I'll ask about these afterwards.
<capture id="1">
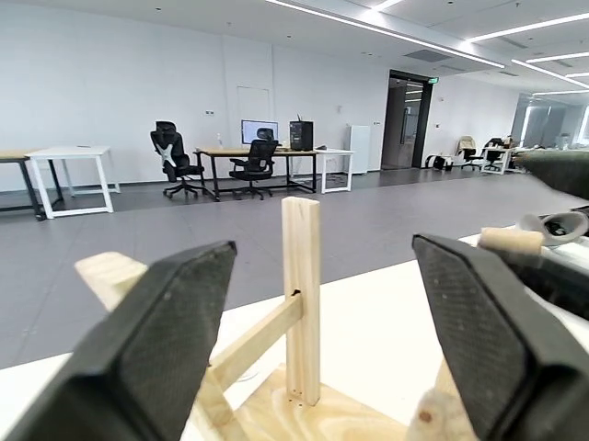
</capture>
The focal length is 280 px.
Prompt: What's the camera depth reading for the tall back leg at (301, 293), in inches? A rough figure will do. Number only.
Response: 10

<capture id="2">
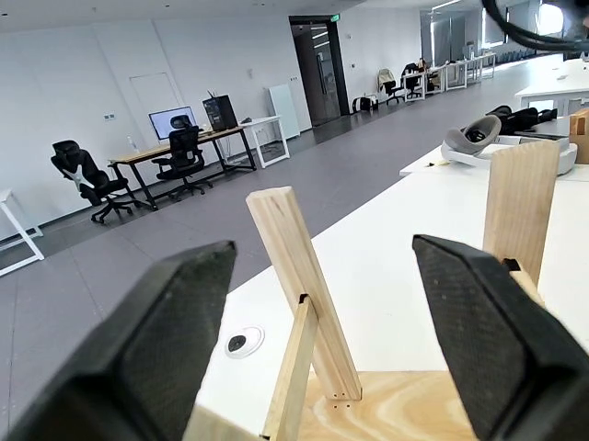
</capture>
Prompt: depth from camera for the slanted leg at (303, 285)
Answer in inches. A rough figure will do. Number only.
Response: 8

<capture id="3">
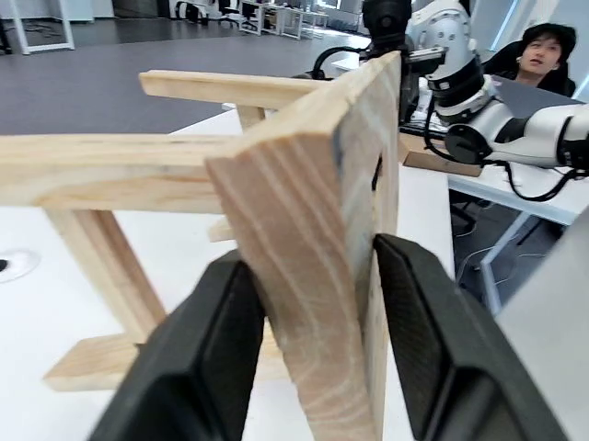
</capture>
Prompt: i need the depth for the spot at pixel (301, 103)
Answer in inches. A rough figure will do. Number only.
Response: 3

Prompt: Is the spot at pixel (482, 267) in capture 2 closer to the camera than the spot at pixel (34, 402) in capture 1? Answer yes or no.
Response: no

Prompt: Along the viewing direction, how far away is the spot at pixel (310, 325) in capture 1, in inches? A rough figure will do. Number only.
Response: 11

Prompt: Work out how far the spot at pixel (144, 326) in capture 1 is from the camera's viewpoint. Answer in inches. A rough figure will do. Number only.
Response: 2

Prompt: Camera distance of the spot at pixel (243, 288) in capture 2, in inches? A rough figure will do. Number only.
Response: 21

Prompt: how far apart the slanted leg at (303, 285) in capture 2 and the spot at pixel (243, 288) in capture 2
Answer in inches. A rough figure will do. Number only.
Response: 15

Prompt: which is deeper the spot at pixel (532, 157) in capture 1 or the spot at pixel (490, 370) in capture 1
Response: spot at pixel (532, 157) in capture 1

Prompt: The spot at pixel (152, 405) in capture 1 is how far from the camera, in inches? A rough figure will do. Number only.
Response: 2

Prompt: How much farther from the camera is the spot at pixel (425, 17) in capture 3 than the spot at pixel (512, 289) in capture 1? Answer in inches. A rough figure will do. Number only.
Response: 11

